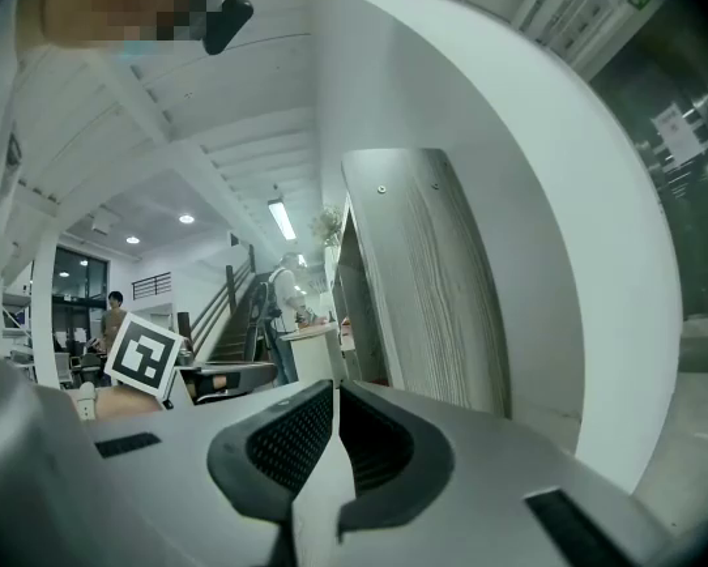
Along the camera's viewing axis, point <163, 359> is 13.0 cm out.
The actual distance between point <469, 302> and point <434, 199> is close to 11.0 cm.
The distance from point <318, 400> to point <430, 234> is 16.9 cm.
